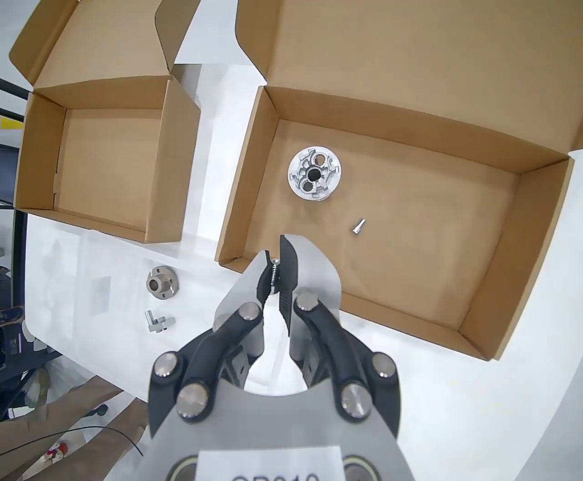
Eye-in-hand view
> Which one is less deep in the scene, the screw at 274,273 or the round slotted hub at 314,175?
The screw is closer.
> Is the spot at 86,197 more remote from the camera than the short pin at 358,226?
yes
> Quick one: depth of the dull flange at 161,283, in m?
I'd estimate 0.342 meters.
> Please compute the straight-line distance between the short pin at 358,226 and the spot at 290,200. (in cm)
9.9 centimeters
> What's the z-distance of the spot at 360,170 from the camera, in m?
Maybe 0.287 meters.
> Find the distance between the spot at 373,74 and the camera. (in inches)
Approximately 8.1 inches.
